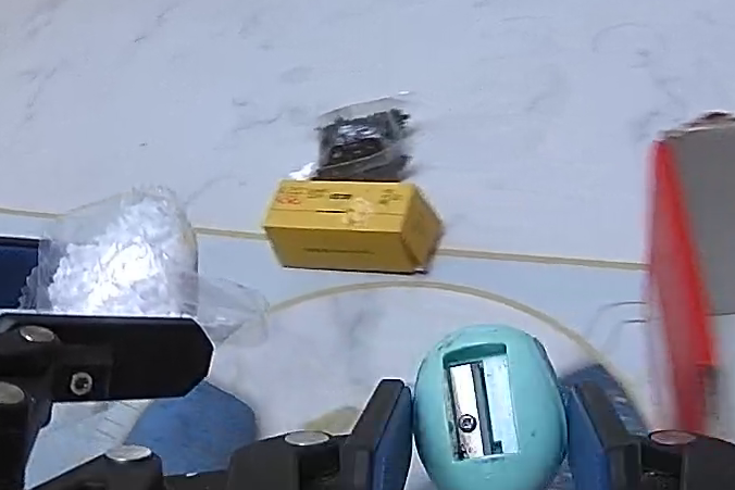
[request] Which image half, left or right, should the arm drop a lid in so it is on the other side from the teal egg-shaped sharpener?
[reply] left
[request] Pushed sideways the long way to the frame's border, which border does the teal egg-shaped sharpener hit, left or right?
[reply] left
